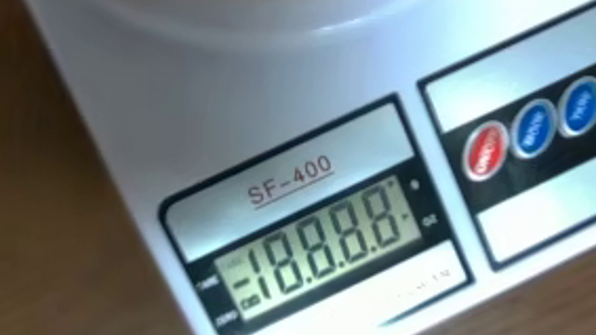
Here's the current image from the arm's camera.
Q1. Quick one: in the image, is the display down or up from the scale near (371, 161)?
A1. down

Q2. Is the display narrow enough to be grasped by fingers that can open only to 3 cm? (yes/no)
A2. yes

